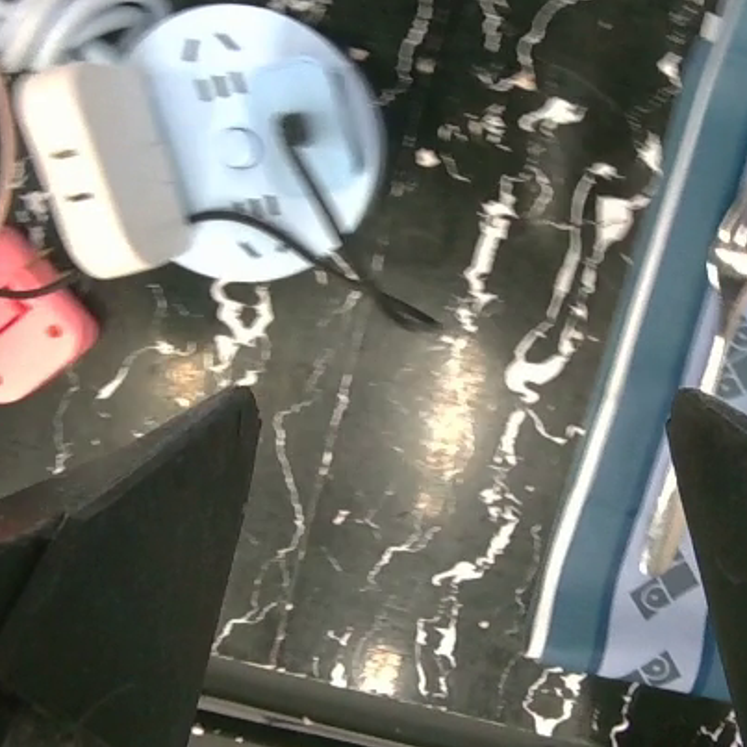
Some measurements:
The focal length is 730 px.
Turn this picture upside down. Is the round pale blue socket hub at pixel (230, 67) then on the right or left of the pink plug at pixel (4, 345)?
left
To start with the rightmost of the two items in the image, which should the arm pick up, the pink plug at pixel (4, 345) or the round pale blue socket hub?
the round pale blue socket hub
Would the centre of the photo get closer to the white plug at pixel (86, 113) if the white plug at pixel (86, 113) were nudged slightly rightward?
yes
